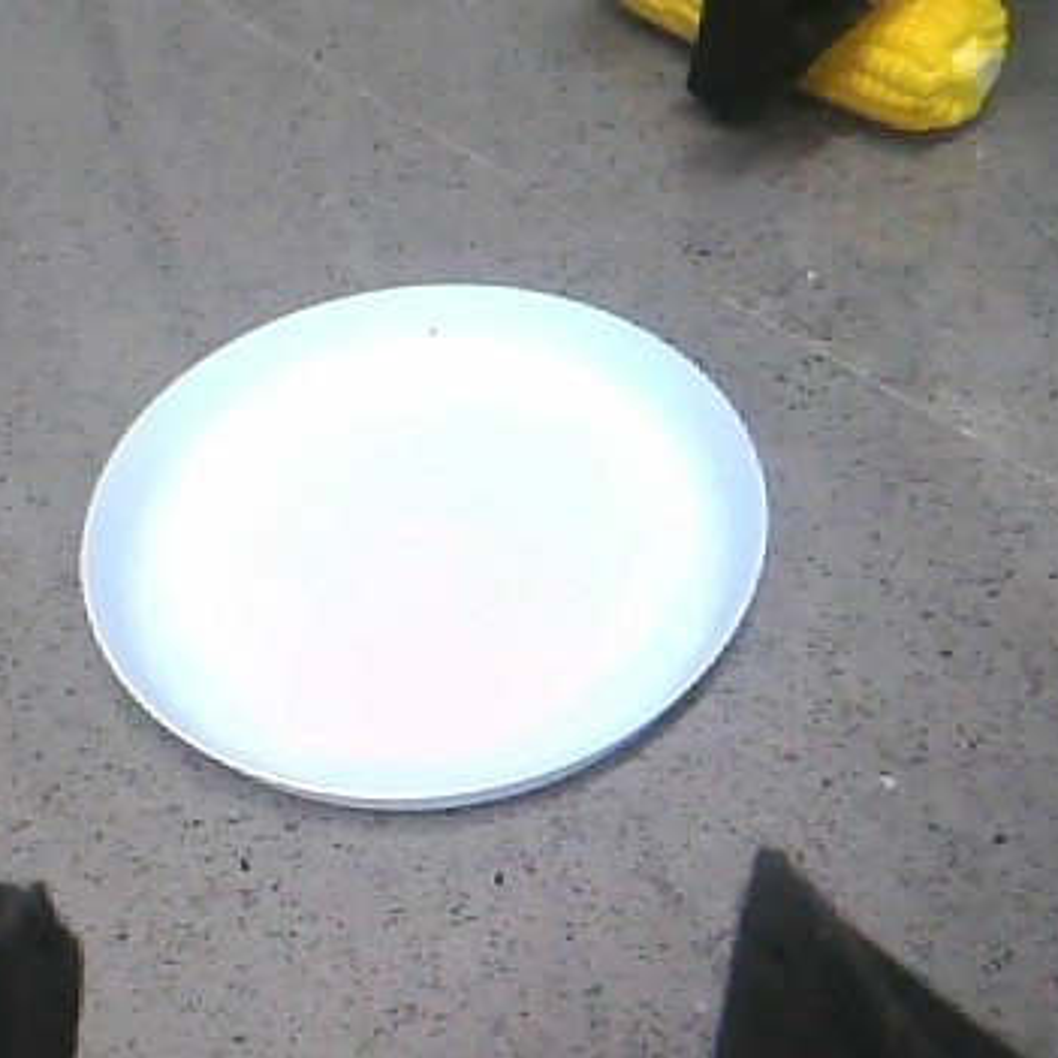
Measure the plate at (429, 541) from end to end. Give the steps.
Physical span ≈ 18.2 cm
Opposite edges: (82, 547), (764, 547)
Span in the image = 764 - 82 = 682 px
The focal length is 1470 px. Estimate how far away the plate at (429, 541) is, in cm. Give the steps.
Depth = focal length · physical span / span in the image = 1470 · 18.2 / 682 = 39.2 cm
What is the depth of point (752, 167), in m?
0.506
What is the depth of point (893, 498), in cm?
40.8
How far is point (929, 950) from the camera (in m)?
0.327
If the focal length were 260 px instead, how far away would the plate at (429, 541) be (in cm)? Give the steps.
Depth = focal length · physical span / span in the image = 260 · 18.2 / 682 = 6.9 cm
